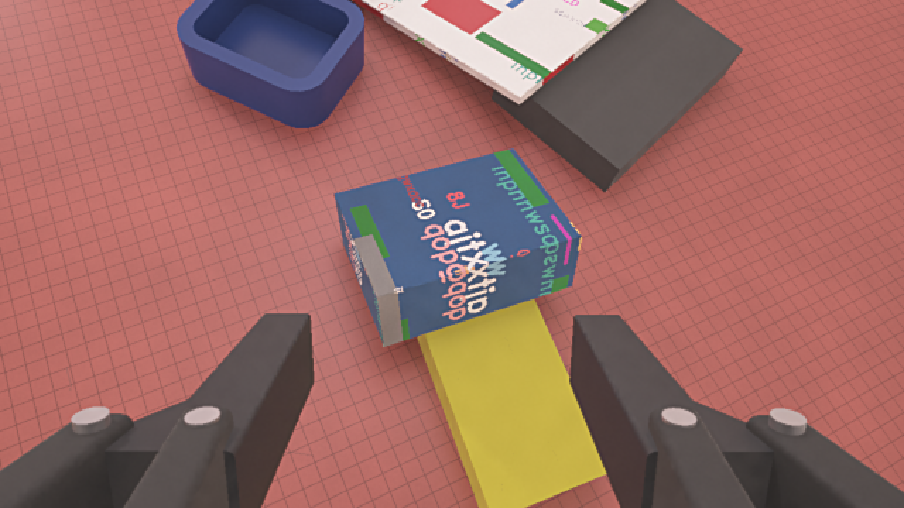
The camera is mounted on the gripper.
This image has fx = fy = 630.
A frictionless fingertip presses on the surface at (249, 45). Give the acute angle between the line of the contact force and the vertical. Around 0°
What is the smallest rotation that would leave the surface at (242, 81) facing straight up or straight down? Around 90°
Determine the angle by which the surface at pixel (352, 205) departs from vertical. Around 70°
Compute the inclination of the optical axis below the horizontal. Around 64°
